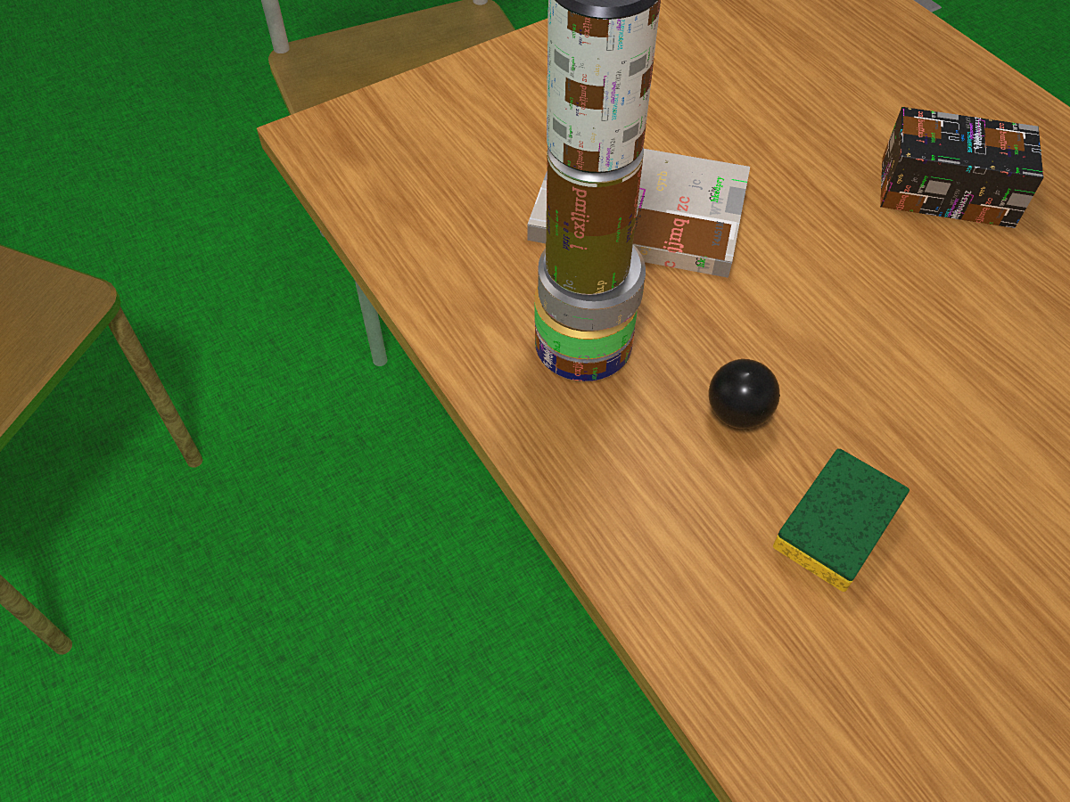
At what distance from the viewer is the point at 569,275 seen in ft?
2.376

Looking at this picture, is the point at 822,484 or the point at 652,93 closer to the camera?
the point at 822,484

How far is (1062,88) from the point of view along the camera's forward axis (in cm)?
238.4

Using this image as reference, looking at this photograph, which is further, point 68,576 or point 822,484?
point 68,576

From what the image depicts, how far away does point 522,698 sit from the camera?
1.522 meters

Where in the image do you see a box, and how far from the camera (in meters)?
[961, 167], 0.886 meters

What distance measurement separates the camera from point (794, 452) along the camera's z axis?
2.573ft

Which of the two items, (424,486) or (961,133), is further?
(424,486)

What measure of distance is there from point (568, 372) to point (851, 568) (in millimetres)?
273

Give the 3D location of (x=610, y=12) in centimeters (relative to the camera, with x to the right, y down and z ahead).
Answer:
(4.2, -21.8, 54.2)

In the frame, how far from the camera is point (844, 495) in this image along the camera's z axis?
0.732 m

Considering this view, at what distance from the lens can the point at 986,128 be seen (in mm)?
913

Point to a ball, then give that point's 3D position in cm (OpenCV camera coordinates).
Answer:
[744,393], at (16.4, -0.6, 75.5)

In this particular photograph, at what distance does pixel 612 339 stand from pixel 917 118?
402 mm

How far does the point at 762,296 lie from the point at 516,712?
2.920ft

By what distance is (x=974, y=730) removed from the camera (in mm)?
657

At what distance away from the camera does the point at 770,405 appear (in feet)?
2.498

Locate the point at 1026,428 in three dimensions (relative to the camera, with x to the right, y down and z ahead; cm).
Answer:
(40.6, 2.2, 79.8)

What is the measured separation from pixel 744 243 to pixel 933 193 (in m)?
0.186
